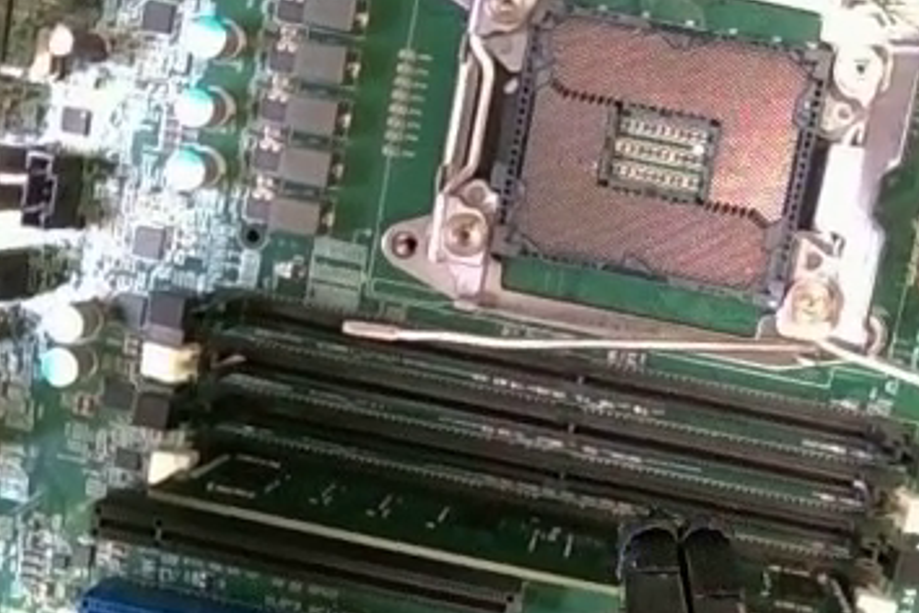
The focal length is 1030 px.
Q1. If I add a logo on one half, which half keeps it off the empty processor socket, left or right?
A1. Left

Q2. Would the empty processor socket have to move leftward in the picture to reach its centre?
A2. Yes

